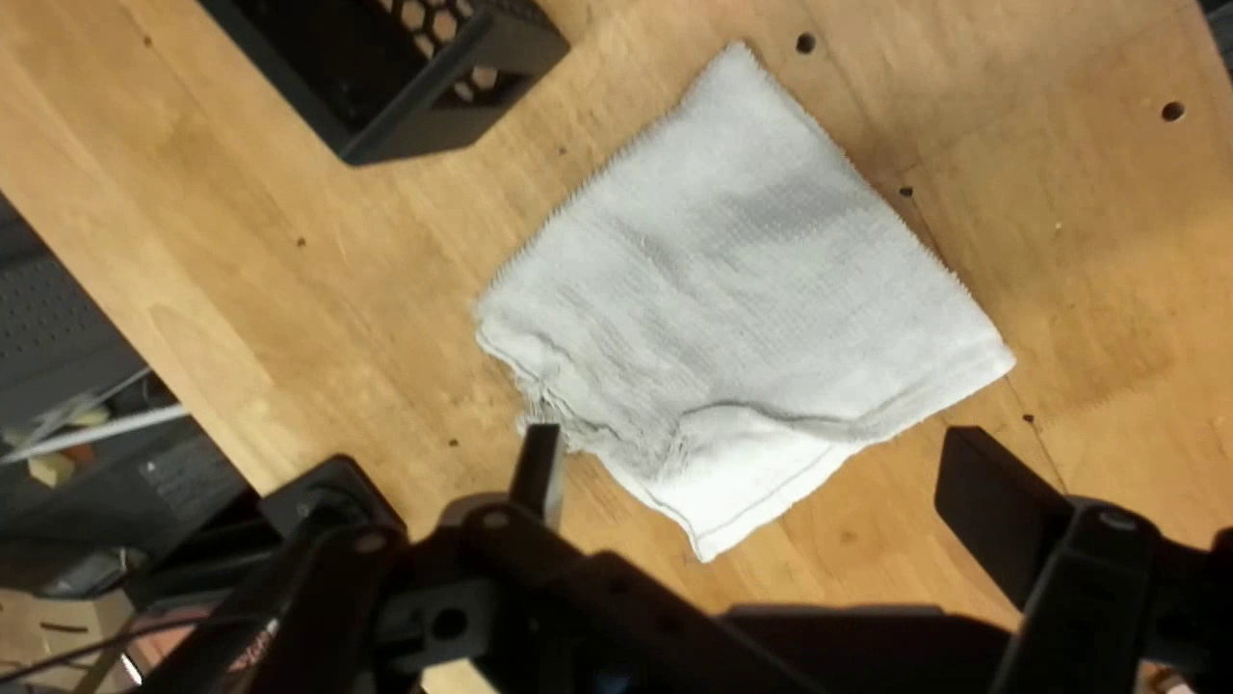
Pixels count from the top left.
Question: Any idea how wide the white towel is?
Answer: That'd be about 0.205 m.

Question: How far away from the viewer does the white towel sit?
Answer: Roughly 0.381 m from the viewpoint.

